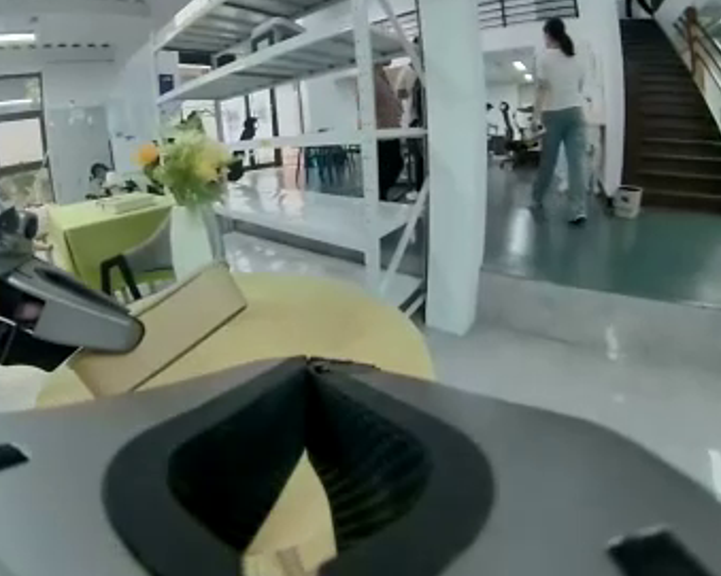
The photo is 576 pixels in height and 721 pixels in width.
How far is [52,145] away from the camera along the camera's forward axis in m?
2.916

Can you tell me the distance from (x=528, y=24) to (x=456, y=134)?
6.153 meters

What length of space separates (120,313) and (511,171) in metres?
5.438

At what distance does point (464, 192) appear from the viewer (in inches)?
55.84

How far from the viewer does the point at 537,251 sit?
1840 mm

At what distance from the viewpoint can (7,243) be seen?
14.0cm

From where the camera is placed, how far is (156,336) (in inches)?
8.74

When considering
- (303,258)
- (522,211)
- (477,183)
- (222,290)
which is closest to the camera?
(222,290)

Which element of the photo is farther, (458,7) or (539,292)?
(539,292)

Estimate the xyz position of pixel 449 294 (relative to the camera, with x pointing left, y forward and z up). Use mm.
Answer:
(-453, 1670, -41)

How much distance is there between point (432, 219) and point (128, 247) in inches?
55.59

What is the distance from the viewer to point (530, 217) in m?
2.433

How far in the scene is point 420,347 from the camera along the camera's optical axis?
513 millimetres

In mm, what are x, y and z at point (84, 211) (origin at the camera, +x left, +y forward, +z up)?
(1342, 1190, 298)

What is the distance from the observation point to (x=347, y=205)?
1786 millimetres

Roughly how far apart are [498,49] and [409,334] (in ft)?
23.414

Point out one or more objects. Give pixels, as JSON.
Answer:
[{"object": "staircase", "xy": [683, 117]}]

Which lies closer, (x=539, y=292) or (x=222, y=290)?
(x=222, y=290)
